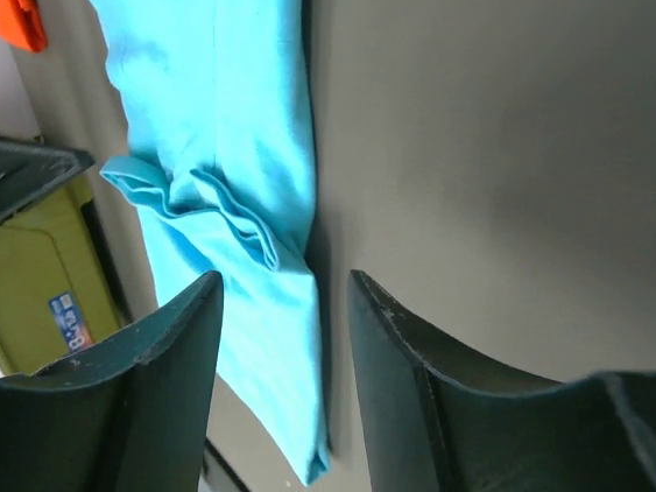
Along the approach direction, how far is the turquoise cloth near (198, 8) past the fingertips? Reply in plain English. Something like 12.7 cm.
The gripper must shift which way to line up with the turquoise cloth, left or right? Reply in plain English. For the turquoise cloth, it's left.
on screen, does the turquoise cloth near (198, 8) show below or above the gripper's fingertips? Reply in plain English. In the photo, the turquoise cloth near (198, 8) is above the gripper's fingertips.
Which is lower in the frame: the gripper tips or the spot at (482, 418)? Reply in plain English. The spot at (482, 418) is lower in the frame.
